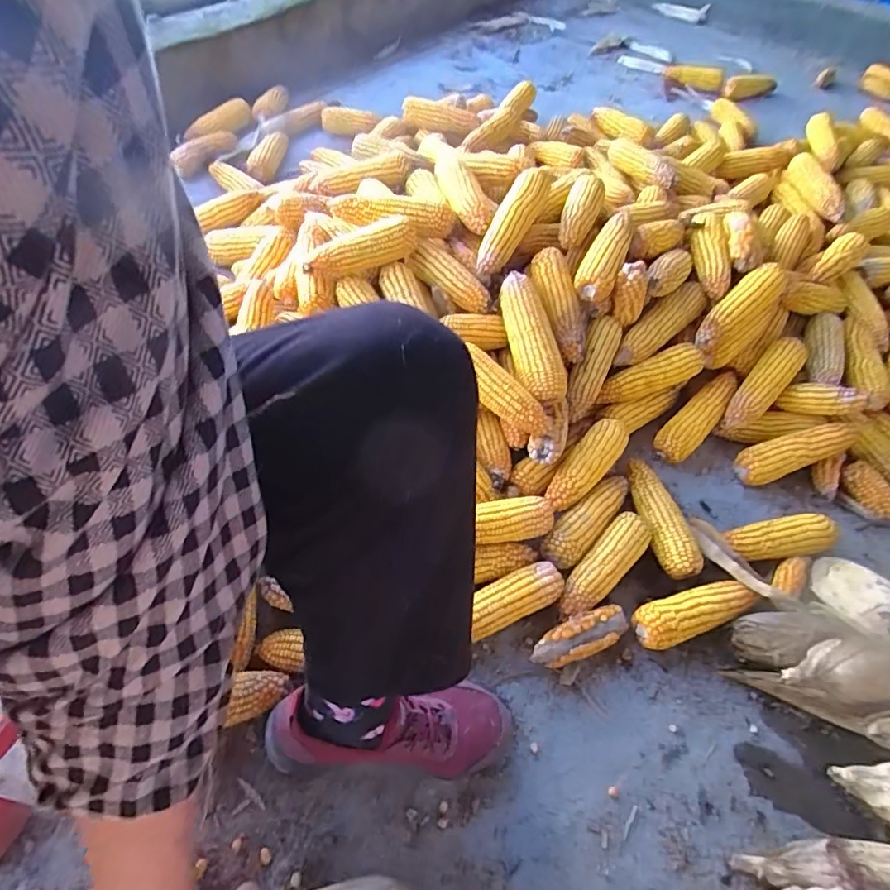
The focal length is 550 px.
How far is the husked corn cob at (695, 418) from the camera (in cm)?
85.3
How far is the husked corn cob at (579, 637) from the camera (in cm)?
66.7
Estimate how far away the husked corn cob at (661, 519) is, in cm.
76.0
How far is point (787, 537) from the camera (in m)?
0.728
